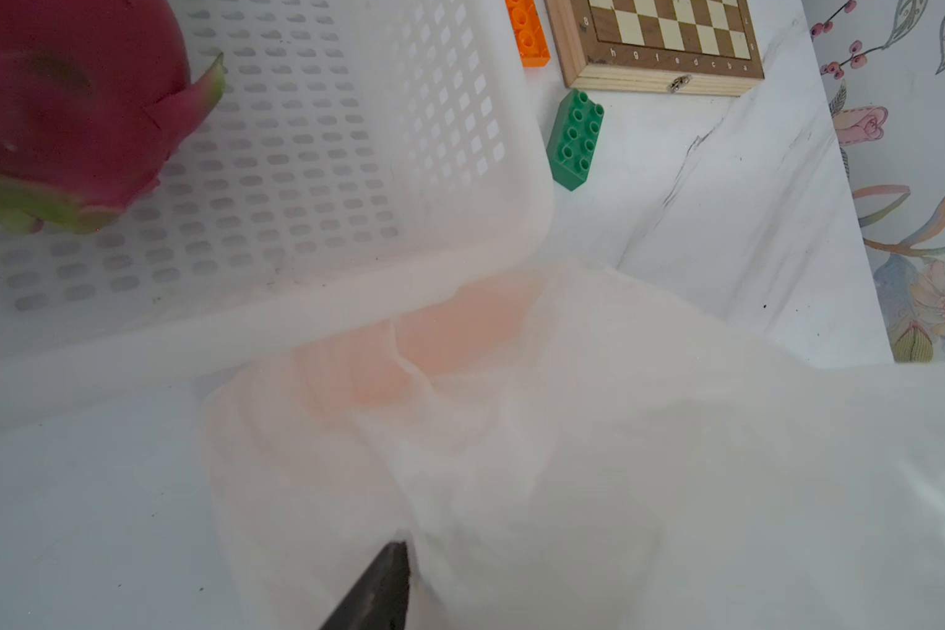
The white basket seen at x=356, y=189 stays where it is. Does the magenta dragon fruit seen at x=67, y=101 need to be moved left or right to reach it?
right

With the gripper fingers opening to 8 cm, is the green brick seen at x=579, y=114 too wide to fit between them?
no

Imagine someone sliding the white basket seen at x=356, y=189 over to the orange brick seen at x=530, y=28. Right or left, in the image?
right

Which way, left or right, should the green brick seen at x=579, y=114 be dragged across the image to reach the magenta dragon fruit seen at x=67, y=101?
left

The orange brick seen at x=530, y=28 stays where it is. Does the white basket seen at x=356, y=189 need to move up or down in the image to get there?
up

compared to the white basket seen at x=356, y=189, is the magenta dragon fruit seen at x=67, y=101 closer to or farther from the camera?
closer

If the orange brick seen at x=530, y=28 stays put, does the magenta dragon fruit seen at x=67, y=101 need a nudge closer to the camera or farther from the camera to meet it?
farther

